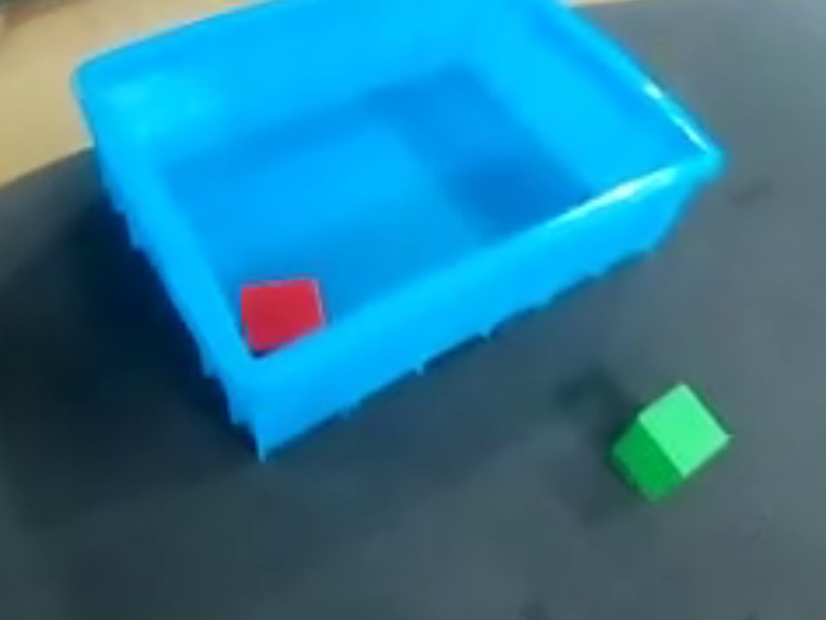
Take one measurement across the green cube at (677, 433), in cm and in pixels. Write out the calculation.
True span ≈ 4.3 cm
Edges: (625, 477), (709, 408)
Apparent span = √((709 - 625)² + (477 - 408)²) = 109 px
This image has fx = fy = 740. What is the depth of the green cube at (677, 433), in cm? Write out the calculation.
Depth = focal length · true span / apparent span = 740 · 4.3 / 109 = 29.2 cm
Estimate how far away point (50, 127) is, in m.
1.13
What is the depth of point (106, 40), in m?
1.26
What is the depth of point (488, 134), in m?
0.36
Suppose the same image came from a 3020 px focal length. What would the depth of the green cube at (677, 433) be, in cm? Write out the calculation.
Depth = focal length · true span / apparent span = 3020 · 4.3 / 109 = 119.1 cm
